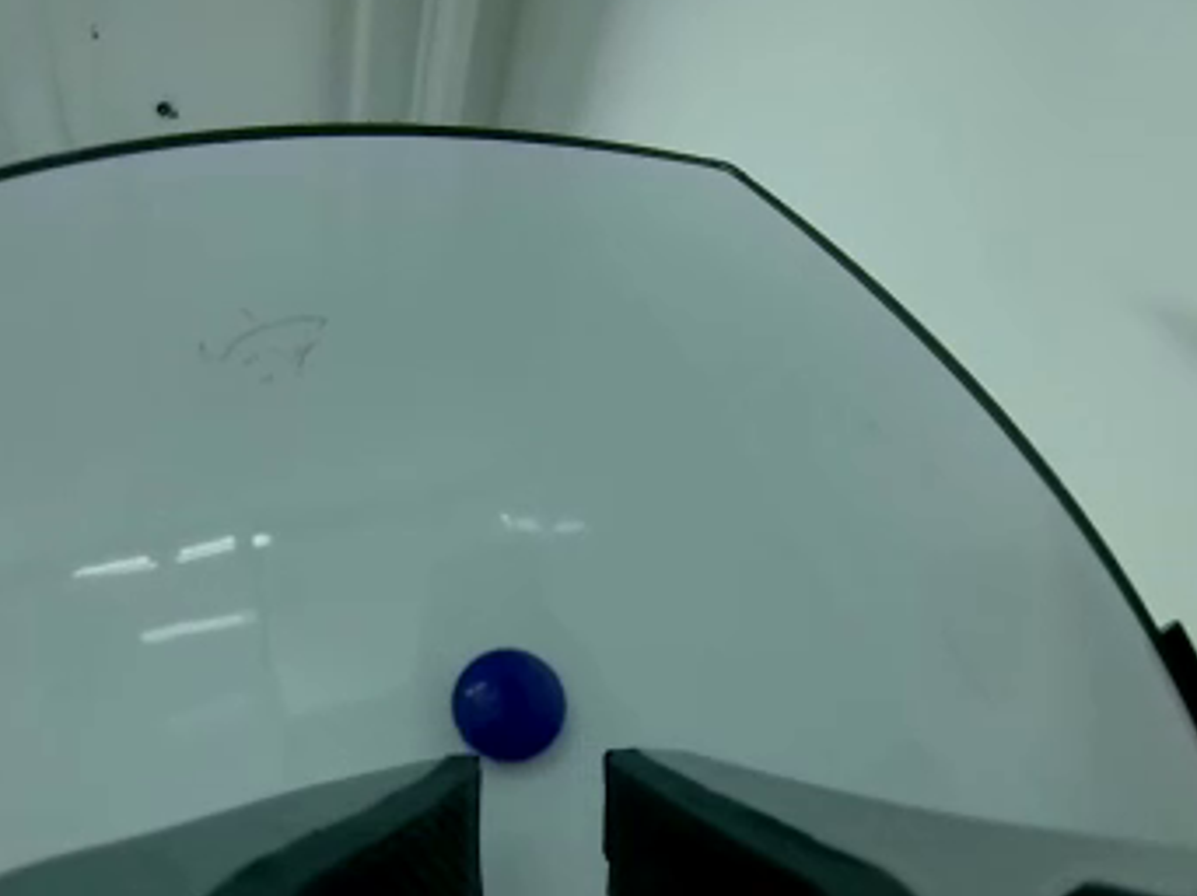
Let's figure out how wide the blue magnet @ column 509, row 701 is.
(1) 28 millimeters (2) 13 millimeters
-> 1
